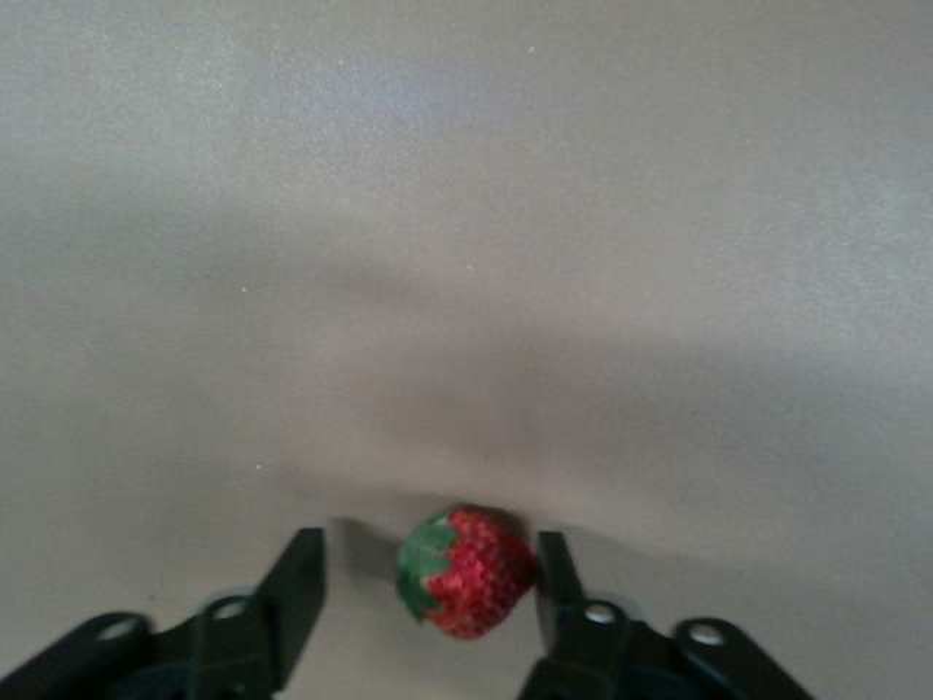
lateral correction for the strawberry:
right: 10 mm
